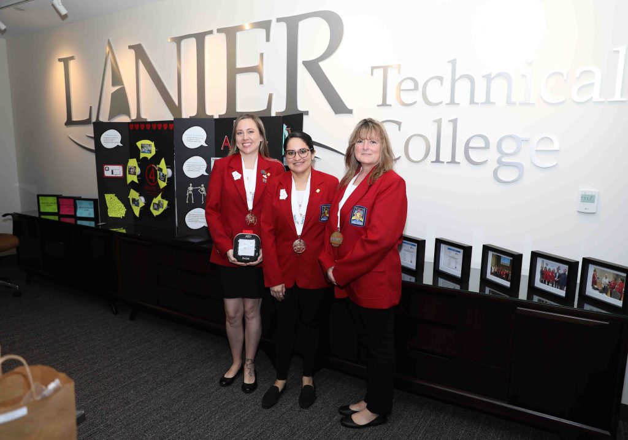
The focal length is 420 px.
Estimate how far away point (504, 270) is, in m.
2.242
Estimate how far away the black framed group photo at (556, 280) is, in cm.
211.5
